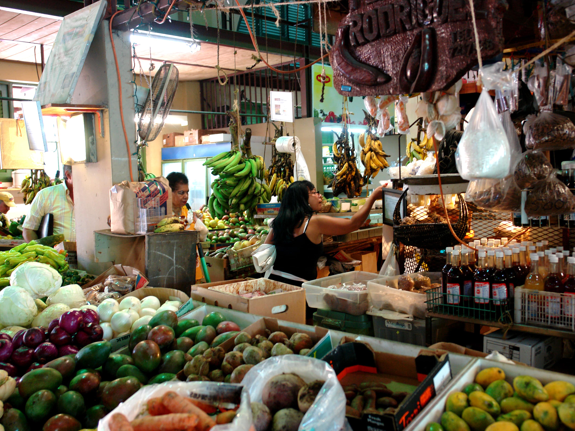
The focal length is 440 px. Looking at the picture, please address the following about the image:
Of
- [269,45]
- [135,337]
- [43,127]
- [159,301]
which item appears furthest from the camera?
[269,45]

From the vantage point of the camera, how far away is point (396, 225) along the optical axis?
2.99 metres

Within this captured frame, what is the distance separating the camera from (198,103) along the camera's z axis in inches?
396

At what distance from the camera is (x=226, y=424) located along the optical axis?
1138 mm

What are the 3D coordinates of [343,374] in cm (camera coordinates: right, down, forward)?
(21, 59, 163)

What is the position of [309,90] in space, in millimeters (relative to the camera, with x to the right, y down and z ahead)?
(372, -2120, 7493)

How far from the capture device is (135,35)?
16.7 ft

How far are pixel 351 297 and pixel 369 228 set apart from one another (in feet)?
9.69

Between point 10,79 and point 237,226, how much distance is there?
17.4 ft

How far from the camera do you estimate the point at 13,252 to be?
369 centimetres

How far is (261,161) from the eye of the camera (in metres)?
5.17

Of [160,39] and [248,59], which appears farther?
[248,59]

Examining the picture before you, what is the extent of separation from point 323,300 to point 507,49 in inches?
72.7

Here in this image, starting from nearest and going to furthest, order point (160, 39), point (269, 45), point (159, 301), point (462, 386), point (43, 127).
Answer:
point (462, 386)
point (159, 301)
point (43, 127)
point (160, 39)
point (269, 45)

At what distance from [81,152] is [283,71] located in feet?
7.10

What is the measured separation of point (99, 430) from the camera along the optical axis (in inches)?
46.3

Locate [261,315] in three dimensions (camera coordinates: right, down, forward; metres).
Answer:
(-0.14, 0.56, 2.48)

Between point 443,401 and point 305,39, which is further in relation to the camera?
point 305,39

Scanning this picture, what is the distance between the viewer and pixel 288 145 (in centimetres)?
540

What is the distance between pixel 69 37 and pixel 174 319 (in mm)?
2833

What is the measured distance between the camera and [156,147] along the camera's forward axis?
9.80 m

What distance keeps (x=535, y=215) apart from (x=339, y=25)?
4.90 ft

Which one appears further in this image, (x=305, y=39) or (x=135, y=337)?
(x=305, y=39)
